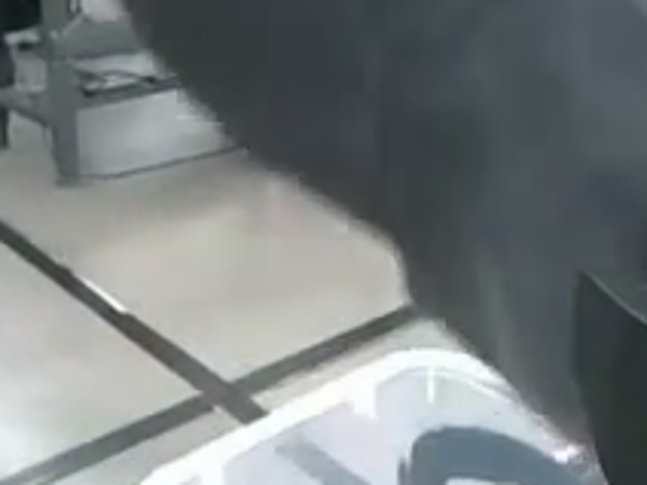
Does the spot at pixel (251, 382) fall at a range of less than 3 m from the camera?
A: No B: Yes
B
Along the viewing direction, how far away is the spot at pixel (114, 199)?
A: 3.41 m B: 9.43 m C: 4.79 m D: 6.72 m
A
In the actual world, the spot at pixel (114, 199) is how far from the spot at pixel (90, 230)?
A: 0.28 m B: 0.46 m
A
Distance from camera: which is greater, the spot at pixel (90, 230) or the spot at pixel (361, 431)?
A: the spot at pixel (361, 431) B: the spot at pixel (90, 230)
B
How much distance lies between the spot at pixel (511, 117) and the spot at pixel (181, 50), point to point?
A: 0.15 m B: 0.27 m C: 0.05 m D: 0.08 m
D
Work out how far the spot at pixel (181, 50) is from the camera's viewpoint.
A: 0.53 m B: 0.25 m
B
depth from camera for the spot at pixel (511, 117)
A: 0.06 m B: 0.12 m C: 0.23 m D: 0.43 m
C
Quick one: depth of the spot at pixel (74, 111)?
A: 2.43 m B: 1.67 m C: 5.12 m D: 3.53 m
D
